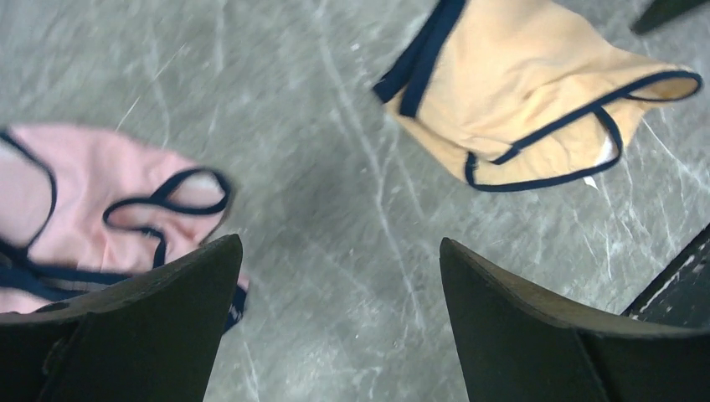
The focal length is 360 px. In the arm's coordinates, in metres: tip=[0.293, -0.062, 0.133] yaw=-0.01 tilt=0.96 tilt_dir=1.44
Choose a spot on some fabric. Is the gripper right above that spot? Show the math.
Fabric: pixel (513, 92)
Going straight down, the gripper lands at: (319, 237)
Offset right in the picture ~ 0.152 m
Offset up in the picture ~ 0.116 m
Picture right, in the arm's axes = (cos(yaw), sin(yaw)) = (cos(-0.01), sin(-0.01)) = (1.000, -0.010)
Picture up, in the arm's axes = (-sin(yaw), cos(yaw)) = (0.010, 1.000)
Move = offset right * picture right + offset up * picture up = 0.152 * (1.000, -0.010) + 0.116 * (0.010, 1.000) = (0.153, 0.114) m
Target = tip + move = (0.293, -0.062) + (0.153, 0.114) = (0.446, 0.052) m
Length of the move = sqrt(0.153**2 + 0.114**2) = 0.191 m
Lined up (within 0.02 m)? 0.191 >= 0.02, so no
